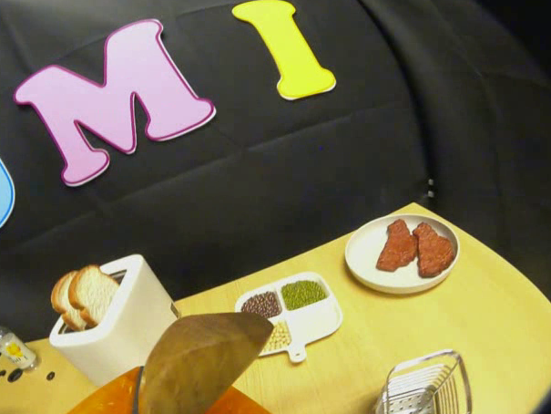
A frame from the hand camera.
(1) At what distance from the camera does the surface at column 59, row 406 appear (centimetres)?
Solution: 29.9 cm
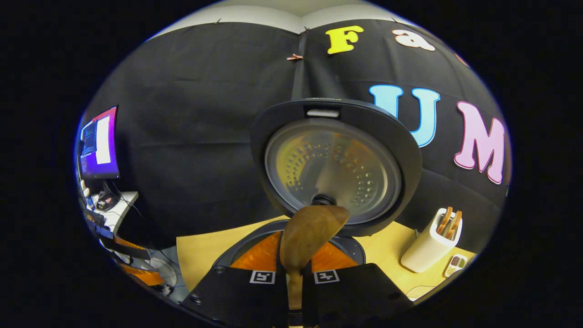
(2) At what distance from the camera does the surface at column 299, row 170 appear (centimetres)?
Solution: 21.6 cm
